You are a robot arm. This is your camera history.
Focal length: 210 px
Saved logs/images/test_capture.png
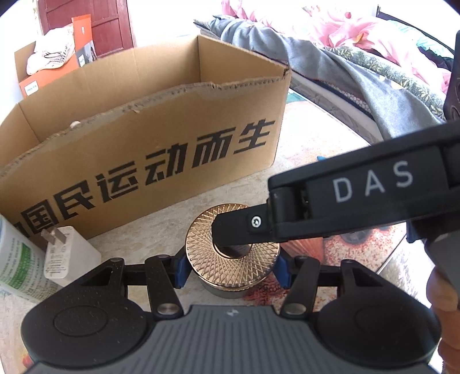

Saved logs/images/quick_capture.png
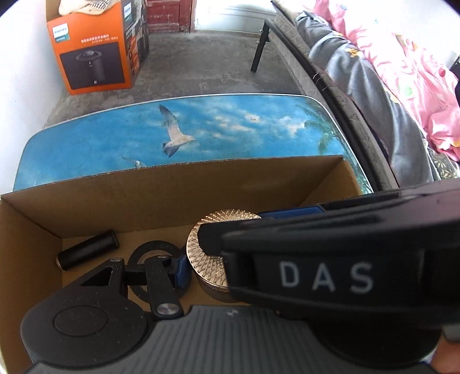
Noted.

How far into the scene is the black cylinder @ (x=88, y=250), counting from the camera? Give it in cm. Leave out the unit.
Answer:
18.4
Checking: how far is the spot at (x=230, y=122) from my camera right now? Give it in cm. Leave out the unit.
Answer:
32.3
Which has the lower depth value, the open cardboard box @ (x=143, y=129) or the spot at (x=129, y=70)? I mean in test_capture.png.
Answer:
open cardboard box @ (x=143, y=129)
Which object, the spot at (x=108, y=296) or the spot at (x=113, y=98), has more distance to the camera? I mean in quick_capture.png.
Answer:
spot at (x=113, y=98)
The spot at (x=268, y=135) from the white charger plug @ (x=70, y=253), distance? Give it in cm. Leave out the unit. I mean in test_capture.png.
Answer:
19.3
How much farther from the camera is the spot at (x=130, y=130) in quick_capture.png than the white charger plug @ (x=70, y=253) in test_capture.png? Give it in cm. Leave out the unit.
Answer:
16.9
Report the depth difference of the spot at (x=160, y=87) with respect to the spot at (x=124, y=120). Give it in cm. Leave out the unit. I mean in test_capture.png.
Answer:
18.6
